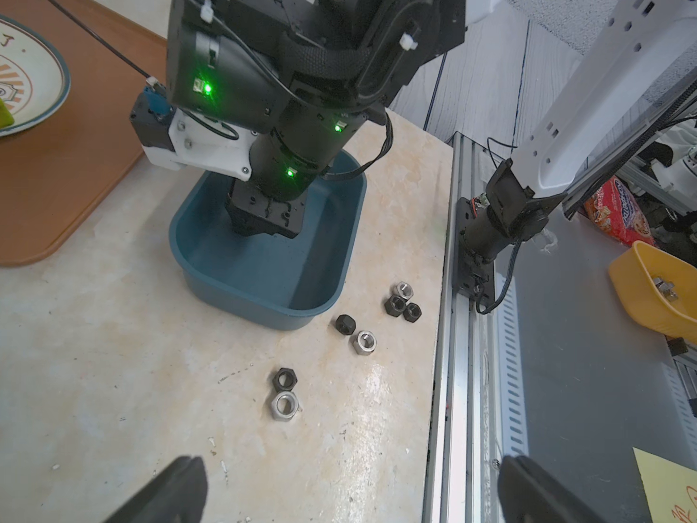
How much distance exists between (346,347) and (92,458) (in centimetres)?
23.0

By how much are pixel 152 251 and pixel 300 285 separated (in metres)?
0.155

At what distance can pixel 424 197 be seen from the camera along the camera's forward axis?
0.550 meters

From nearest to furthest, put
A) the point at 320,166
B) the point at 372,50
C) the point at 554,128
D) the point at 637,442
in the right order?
the point at 372,50 → the point at 320,166 → the point at 554,128 → the point at 637,442

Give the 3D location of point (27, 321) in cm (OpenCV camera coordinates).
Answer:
(-25.9, 4.5, 24.9)

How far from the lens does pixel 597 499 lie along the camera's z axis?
1.227 feet

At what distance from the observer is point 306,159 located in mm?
243

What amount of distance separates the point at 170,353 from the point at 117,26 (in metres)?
0.455

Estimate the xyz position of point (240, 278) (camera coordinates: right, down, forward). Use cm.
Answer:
(-11.7, 1.9, 34.1)

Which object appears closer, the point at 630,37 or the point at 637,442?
the point at 630,37

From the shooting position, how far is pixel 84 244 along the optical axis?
297 millimetres

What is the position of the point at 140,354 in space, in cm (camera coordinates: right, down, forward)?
(-18.0, 7.6, 26.8)

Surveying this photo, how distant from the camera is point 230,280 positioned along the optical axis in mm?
335

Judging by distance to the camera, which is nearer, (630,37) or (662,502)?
(630,37)

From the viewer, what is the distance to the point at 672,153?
1.112 m

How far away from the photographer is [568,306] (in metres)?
0.553

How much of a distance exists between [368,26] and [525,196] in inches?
12.64

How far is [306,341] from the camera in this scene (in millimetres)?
335

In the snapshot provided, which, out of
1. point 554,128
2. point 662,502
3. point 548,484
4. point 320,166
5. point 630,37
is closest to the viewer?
point 548,484

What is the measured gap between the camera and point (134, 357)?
0.870 ft

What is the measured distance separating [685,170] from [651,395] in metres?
0.984

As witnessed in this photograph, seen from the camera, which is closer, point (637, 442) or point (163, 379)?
point (163, 379)

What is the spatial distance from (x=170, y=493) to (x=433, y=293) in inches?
16.08
